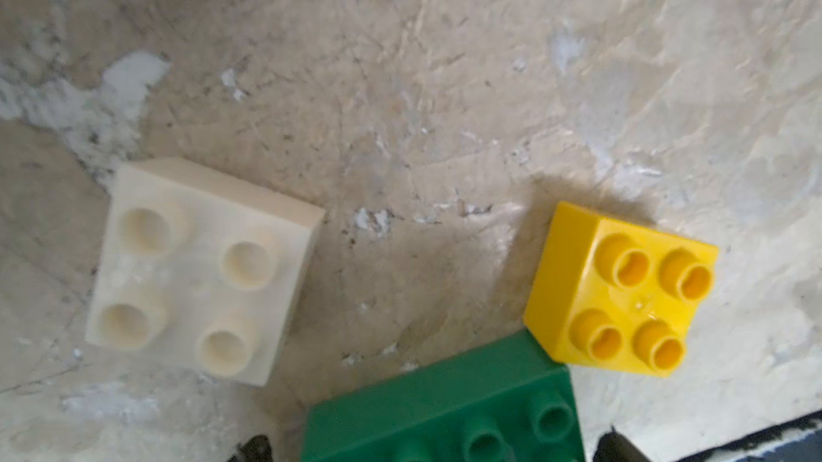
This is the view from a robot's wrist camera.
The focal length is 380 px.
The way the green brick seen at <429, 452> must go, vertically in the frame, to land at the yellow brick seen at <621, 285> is up.
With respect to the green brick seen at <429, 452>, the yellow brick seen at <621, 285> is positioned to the right in the frame.
